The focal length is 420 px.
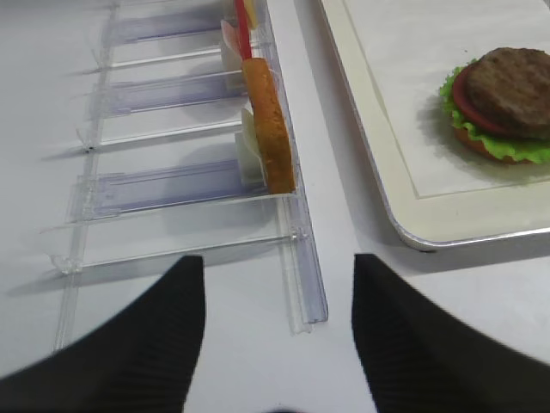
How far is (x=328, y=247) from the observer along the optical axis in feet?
1.003

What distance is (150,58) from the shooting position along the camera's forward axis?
44.4 centimetres

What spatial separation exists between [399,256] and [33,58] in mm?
426

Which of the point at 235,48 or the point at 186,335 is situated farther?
the point at 235,48

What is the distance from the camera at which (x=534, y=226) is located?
0.299m

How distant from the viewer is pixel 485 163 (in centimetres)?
33.4

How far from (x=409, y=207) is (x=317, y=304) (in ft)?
0.317

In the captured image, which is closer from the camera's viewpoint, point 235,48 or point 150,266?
point 150,266

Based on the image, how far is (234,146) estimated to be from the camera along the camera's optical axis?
36.6 centimetres

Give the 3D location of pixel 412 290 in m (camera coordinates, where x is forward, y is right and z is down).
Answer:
(0.095, 0.030, 0.023)

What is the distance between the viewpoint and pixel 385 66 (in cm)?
40.5

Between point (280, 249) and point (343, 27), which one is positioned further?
point (343, 27)

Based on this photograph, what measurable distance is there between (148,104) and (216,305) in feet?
0.701

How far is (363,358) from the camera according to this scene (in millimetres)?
109

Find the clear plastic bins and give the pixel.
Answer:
(164, 185)

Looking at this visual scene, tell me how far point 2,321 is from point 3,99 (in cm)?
23.7

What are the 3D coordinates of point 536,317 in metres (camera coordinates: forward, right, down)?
(0.268, 0.164, 0.083)

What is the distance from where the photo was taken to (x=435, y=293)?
28.1 centimetres
